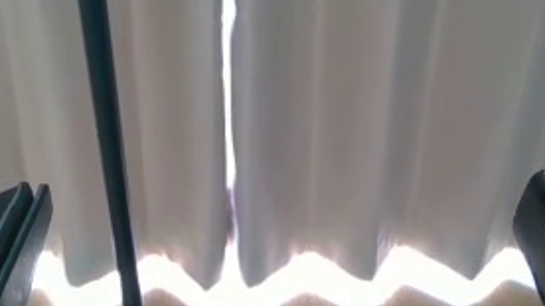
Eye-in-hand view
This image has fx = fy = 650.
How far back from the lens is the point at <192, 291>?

Its depth is about 1016 mm.

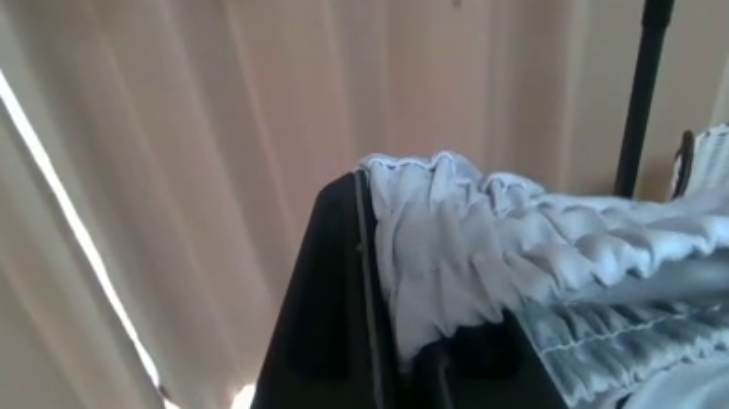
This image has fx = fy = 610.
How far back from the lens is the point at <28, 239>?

Its depth is about 758 mm.

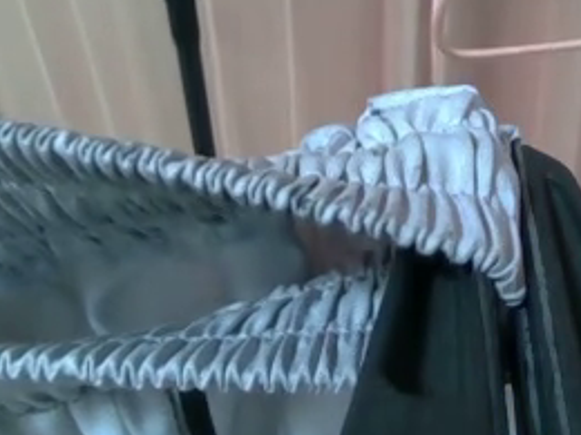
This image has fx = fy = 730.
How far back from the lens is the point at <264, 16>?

Its depth is about 947 mm.

